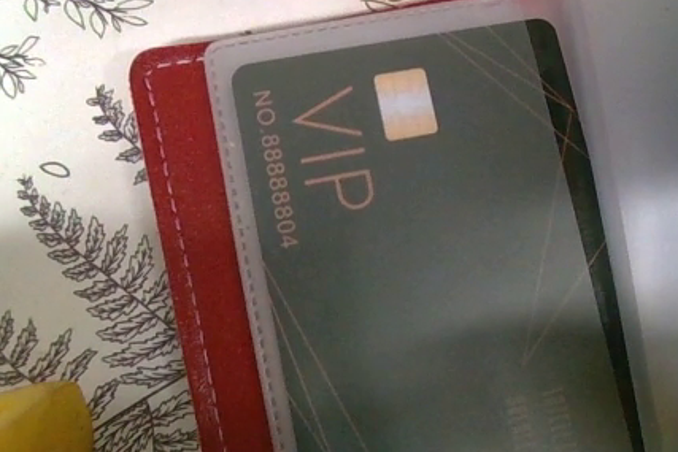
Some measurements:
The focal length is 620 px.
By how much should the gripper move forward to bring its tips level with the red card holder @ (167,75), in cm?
2.8
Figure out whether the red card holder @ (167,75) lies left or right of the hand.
left
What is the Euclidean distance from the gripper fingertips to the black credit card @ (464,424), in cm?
1.1
